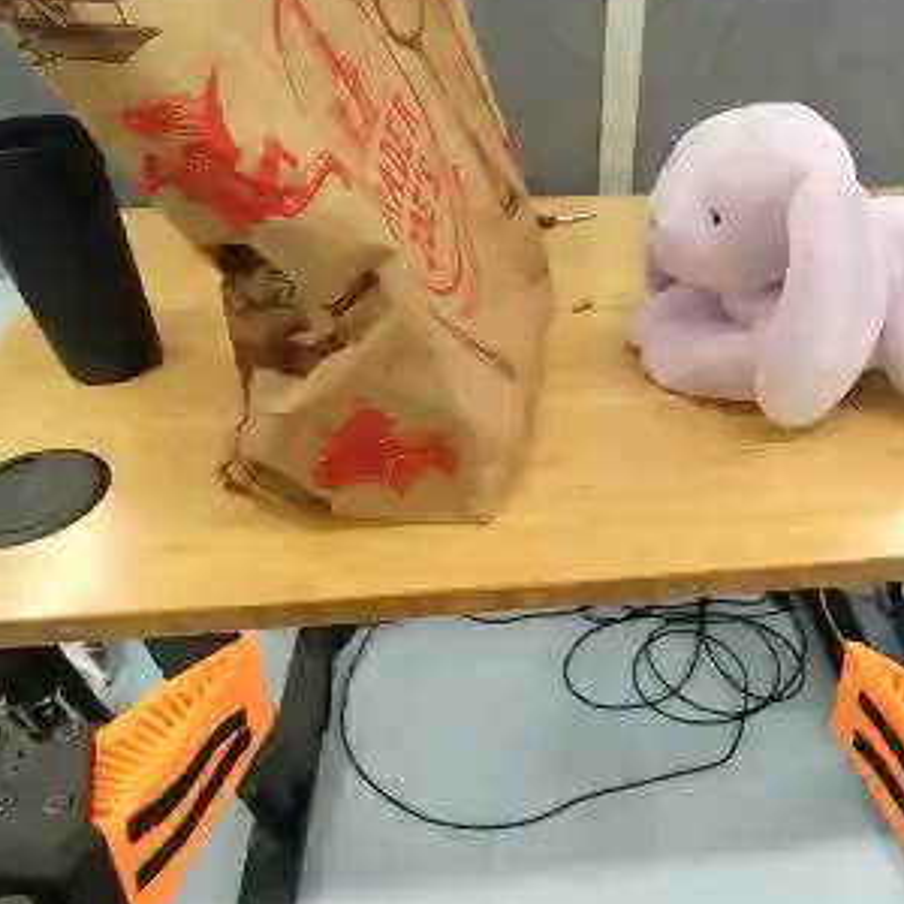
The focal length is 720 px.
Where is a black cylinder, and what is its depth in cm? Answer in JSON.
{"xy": [31, 170], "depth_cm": 44.1}
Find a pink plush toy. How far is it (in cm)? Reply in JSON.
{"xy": [797, 281], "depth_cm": 41.4}
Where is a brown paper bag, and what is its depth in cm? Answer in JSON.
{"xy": [254, 94], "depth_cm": 26.8}
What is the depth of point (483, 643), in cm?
126.1
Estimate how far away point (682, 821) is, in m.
1.02
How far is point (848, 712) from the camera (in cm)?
17.9
